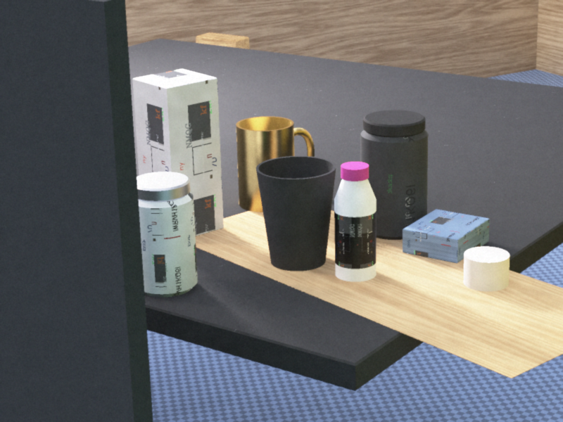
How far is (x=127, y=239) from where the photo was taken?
87.6 cm

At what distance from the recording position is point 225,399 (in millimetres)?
2796

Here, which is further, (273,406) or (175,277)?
(273,406)

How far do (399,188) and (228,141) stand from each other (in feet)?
1.683

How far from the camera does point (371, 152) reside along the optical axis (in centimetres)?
147.2

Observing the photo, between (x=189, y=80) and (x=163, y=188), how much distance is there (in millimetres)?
215

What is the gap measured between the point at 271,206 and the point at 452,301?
0.741 feet

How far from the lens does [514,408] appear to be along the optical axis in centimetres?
271.7

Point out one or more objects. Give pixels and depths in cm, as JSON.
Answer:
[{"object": "cup", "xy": [297, 209], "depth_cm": 138.0}, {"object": "box", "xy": [445, 235], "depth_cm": 142.4}]

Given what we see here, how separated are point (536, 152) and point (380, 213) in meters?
0.437

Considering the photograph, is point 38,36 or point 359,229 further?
point 359,229

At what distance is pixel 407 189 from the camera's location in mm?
1476

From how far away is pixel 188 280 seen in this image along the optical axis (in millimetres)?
1355

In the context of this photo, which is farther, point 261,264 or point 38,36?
point 261,264

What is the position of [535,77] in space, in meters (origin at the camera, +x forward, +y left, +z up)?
(5.662, -1.139, 0.597)

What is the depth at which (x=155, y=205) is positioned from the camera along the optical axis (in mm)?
1316

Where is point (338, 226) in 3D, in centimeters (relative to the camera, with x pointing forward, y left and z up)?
(137.0, -6.1, -1.7)

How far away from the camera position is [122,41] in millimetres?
839
